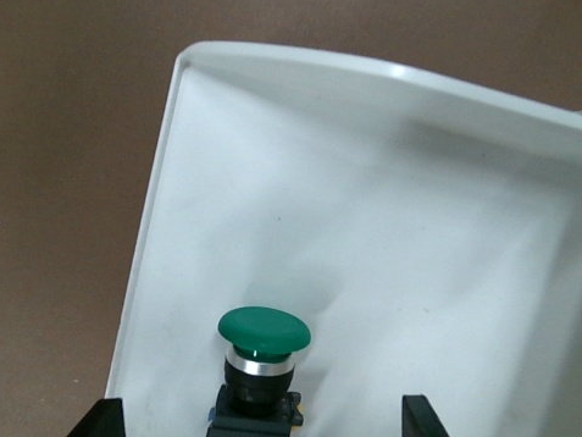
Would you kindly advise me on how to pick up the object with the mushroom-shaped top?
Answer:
Grip it gently around its body below the cap, so that the top isn't pressed down by accident.
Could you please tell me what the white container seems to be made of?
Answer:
It seems to be made of smooth, glossy plastic.
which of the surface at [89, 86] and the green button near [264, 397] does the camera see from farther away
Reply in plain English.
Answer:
Ranking the surface at [89, 86] and the green button near [264, 397] by depth, the farther comes out as the surface at [89, 86].
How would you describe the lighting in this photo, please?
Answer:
Rather dim, with soft shadows.
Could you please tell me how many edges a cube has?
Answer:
A cube has twelve edges.
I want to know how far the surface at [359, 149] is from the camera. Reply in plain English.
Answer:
As far as I can tell, the surface at [359, 149] is 0.21 m from the camera.
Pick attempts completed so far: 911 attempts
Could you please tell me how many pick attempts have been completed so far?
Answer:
911 attempts
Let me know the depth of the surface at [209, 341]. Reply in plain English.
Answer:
The distance from the camera to the surface at [209, 341] comes out to 0.21 m.
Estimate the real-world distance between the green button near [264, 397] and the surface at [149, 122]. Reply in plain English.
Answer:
The straight-line distance between the green button near [264, 397] and the surface at [149, 122] is 0.18 m.
